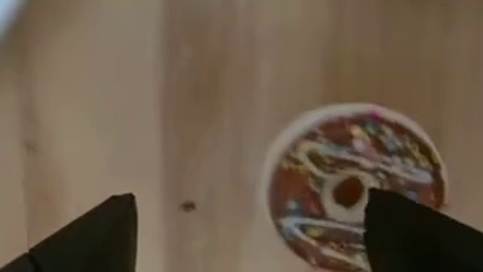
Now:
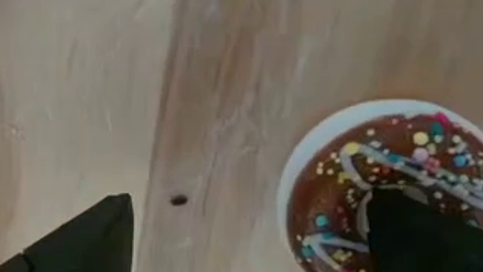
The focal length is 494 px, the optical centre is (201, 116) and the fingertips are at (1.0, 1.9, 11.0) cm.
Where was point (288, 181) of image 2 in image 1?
[266, 178]
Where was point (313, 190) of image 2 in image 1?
[283, 182]
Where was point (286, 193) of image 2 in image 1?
[266, 188]
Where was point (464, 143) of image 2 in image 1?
[393, 132]
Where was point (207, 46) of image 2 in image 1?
[190, 81]
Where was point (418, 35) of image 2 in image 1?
[348, 53]
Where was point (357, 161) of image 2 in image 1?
[312, 155]
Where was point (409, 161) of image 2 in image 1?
[351, 151]
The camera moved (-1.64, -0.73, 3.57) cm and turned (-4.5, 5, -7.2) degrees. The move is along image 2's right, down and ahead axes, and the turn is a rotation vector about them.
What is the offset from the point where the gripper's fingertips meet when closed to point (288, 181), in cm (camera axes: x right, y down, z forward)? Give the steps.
In image 1: (266, 178)
Lens distortion: small
Corrected for the turn = (266, 178) rotated by (4.5, -5, 7.2) degrees = (217, 144)
Shift in x = 217 - 288 = -71 px
Pixels from centre = 217 - 201 = 16 px
Depth = (focal length * move right - pixels from centre * move ahead) / shift = (494 * (-1.64) - 16 * 3.57) / (-71) = (-810.16 - 57.12) / (-71) = -867.28 / (-71) = 12.2 cm
Right of the camera = (x - centre x) * depth / focal length = (288 - 201) * 12.2 / 494 = 2.1 cm
Down from the camera = (y - centre y) * depth / focal length = (181 - 116) * 12.2 / 494 = 1.6 cm
Offset = (right, down, depth) - fingertips = (2.1, 1.6, 12.2) - (1.0, 1.9, 11.0) = (1.1, -0.3, 1.2) cm
Is that point where the fingertips would close? maybe
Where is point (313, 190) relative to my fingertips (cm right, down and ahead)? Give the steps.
In image 1: (283, 182)
Lens distortion: small
Corrected for the turn = (283, 182) rotated by (4.5, -5, 7.2) degrees = (233, 149)
Shift in x = 233 - 313 = -80 px
Pixels from centre = 233 - 201 = 32 px
Depth = (focal length * move right - pixels from centre * move ahead) / shift = (494 * (-1.64) - 32 * 3.57) / (-80) = (-810.16 - 114.24) / (-80) = -924.4 / (-80) = 11.6 cm
Right of the camera = (x - centre x) * depth / focal length = (313 - 201) * 11.6 / 494 = 2.6 cm
Down from the camera = (y - centre y) * depth / focal length = (190 - 116) * 11.6 / 494 = 1.7 cm
Offset = (right, down, depth) - fingertips = (2.6, 1.7, 11.6) - (1.0, 1.9, 11.0) = (1.6, -0.2, 0.6) cm
Is that point where the fingertips would close? maybe
